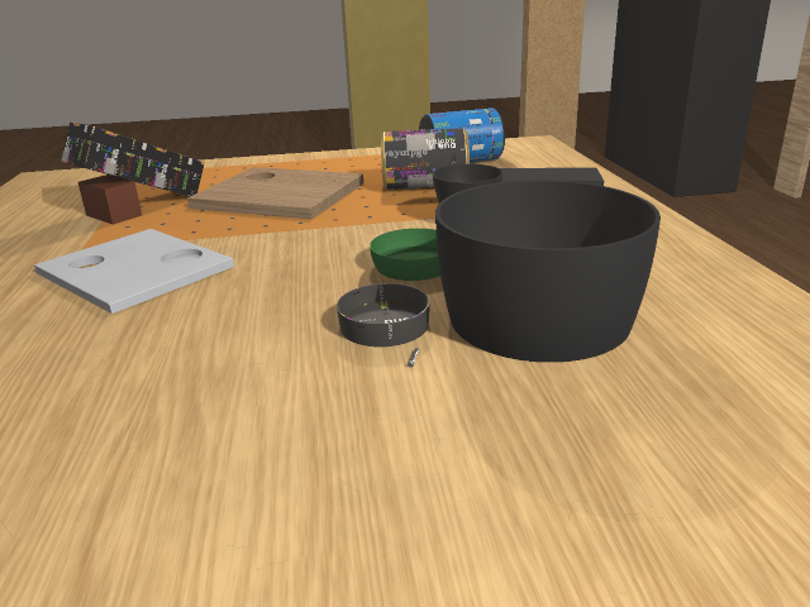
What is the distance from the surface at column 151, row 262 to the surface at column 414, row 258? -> 26 centimeters.
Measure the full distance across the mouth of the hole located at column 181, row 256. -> 4 centimeters.
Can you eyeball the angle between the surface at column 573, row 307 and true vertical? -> 6 deg.
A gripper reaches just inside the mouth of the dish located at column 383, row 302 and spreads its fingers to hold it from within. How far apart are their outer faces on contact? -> 7 centimeters.
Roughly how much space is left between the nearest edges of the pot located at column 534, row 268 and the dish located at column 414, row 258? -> 3 centimeters.
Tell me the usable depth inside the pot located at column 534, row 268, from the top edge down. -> 8 centimeters.
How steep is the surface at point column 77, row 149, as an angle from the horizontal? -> 62 deg.
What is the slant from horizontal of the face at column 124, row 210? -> 90 deg.
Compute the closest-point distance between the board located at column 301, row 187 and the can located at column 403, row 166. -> 3 centimeters.
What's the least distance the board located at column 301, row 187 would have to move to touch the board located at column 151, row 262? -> 10 centimeters.
